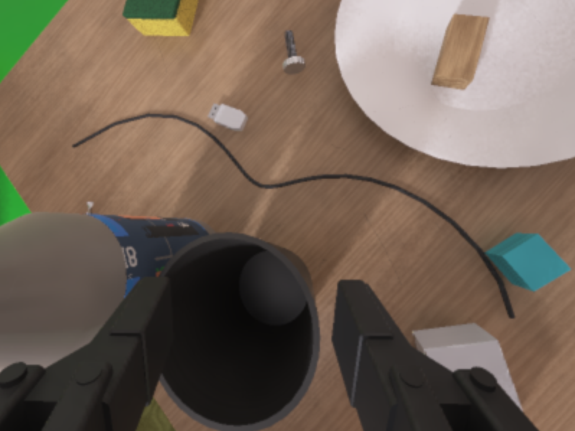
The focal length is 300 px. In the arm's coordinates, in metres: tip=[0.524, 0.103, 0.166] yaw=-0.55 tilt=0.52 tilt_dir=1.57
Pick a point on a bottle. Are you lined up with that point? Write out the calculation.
Bottle: at (29, 287)
Where the gripper would land: (298, 268)
Error right in the picture ≈ -0.081 m
Error up in the picture ≈ 0.003 m
Picture right, in the arm's axes = (cos(yaw), sin(yaw)) = (cos(-0.55), sin(-0.55)) = (0.853, -0.523)
Picture up, in the arm's axes = (-sin(yaw), cos(yaw)) = (0.523, 0.853)
Move = error right × picture right + error up × picture up = -0.081 × (0.853, -0.523) + 0.003 × (0.523, 0.853) = (-0.068, 0.045) m
Target = tip + move = (0.524, 0.103) + (-0.068, 0.045) = (0.456, 0.148) m
Length of the move = √((-0.068)² + 0.045²) = 0.082 m
Lined up (within 0.02 m)? 0.082 ≥ 0.02, so no
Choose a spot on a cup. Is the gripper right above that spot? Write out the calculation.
Cup: at (239, 332)
Where the gripper would land: (298, 268)
Error right in the picture ≈ -0.043 m
Error up in the picture ≈ -0.048 m
Picture right, in the arm's axes = (cos(yaw), sin(yaw)) = (cos(-0.55), sin(-0.55)) = (0.853, -0.523)
Picture up, in the arm's axes = (-sin(yaw), cos(yaw)) = (0.523, 0.853)
Move = error right × picture right + error up × picture up = -0.043 × (0.853, -0.523) + (-0.048) × (0.523, 0.853) = (-0.062, -0.018) m
Target = tip + move = (0.524, 0.103) + (-0.062, -0.018) = (0.462, 0.085) m
Length of the move = √((-0.062)² + (-0.018)²) = 0.065 m
Lined up (within 0.02 m)? 0.065 ≥ 0.02, so no
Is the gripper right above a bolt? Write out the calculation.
Bolt: at (293, 62)
Where the gripper would land: (298, 268)
Error right in the picture ≈ -0.008 m
Error up in the picture ≈ 0.160 m
Picture right, in the arm's axes = (cos(yaw), sin(yaw)) = (cos(-0.55), sin(-0.55)) = (0.853, -0.523)
Picture up, in the arm's axes = (-sin(yaw), cos(yaw)) = (0.523, 0.853)
Move = error right × picture right + error up × picture up = -0.008 × (0.853, -0.523) + 0.160 × (0.523, 0.853) = (0.077, 0.141) m
Target = tip + move = (0.524, 0.103) + (0.077, 0.141) = (0.601, 0.244) m
Length of the move = √(0.077² + 0.141²) = 0.161 m
Lined up (within 0.02 m)? 0.161 ≥ 0.02, so no
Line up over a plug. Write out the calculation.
Plug: at (228, 117)
Where the gripper would land: (298, 268)
Error right in the picture ≈ -0.068 m
Error up in the picture ≈ 0.122 m
Picture right, in the arm's axes = (cos(yaw), sin(yaw)) = (cos(-0.55), sin(-0.55)) = (0.853, -0.523)
Picture up, in the arm's axes = (-sin(yaw), cos(yaw)) = (0.523, 0.853)
Move = error right × picture right + error up × picture up = -0.068 × (0.853, -0.523) + 0.122 × (0.523, 0.853) = (0.006, 0.140) m
Target = tip + move = (0.524, 0.103) + (0.006, 0.140) = (0.530, 0.243) m
Length of the move = √(0.006² + 0.140²) = 0.140 m
Lined up before moving (within 0.02 m)? 0.140 ≥ 0.02, so no
